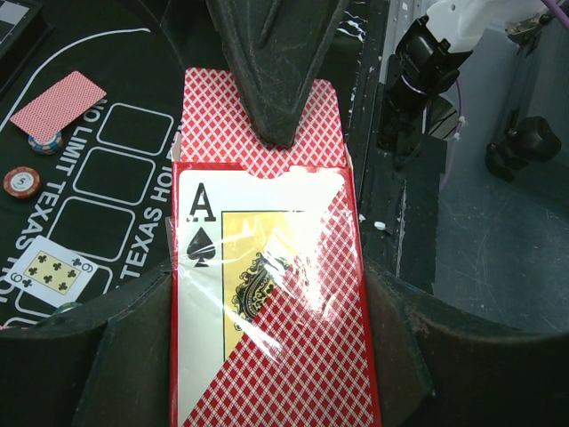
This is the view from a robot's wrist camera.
Q: How far off is point x=247, y=211 from whoever took this picture? Roughly is fine.
A: About 5in.
Q: I'm checking: point x=350, y=96 further than 50in from the camera?
A: No
Q: Going by depth from the camera, is point x=494, y=295 the nearer one relative to point x=241, y=306?
A: No
Q: Is point x=60, y=98 or is point x=456, y=320 the farther one from the camera?
A: That would be point x=60, y=98.
Q: How far into the scene is point x=311, y=218, counting from the camera? Roughly is fine.
A: I'd estimate 5in.
Q: Estimate the true distance between point x=494, y=295 and point x=311, y=218. Roughly is fine.
A: Around 19in, point to point.
